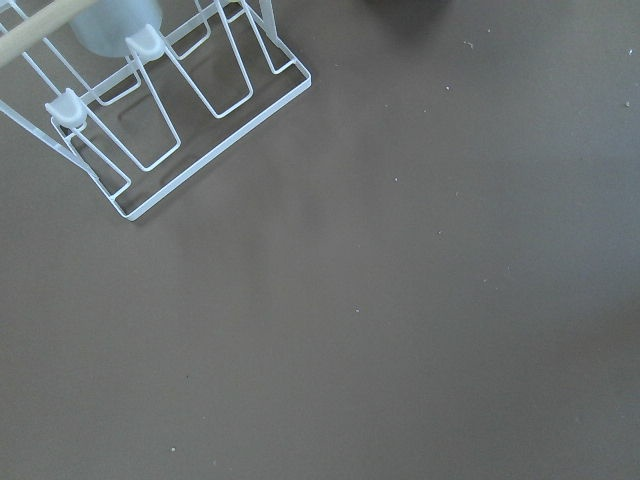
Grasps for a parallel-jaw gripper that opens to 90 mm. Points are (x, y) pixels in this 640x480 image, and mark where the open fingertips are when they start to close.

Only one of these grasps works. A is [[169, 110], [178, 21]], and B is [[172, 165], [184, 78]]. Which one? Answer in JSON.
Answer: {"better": "A", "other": "finger_hits_object"}

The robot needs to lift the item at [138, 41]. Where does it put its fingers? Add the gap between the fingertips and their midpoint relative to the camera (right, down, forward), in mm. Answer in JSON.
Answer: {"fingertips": [[146, 104], [158, 26]], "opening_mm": 62, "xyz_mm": [-121, -129, 336]}

